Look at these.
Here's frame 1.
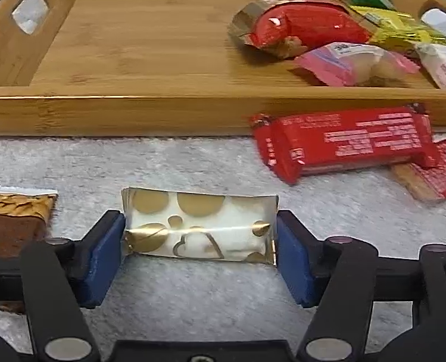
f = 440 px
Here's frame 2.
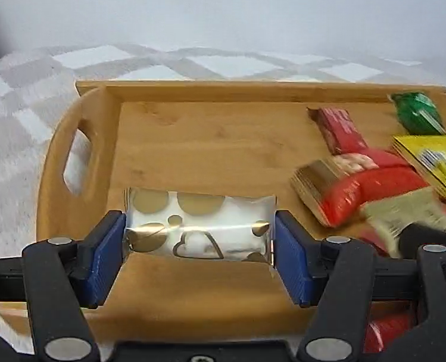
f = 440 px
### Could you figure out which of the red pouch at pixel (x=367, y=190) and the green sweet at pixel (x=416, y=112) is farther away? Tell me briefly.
It's the green sweet.

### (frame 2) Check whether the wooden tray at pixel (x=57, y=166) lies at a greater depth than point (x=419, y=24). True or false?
false

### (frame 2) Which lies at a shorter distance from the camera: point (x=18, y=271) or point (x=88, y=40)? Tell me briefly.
Point (x=18, y=271) sits closer.

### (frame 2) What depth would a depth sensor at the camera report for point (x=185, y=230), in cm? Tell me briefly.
It's about 14.9 centimeters away.

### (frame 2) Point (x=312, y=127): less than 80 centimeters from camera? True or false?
true

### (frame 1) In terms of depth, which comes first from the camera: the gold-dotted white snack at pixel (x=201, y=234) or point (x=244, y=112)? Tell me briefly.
The gold-dotted white snack at pixel (x=201, y=234), I think.

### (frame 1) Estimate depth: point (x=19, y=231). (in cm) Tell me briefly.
Its depth is about 15.5 centimeters.

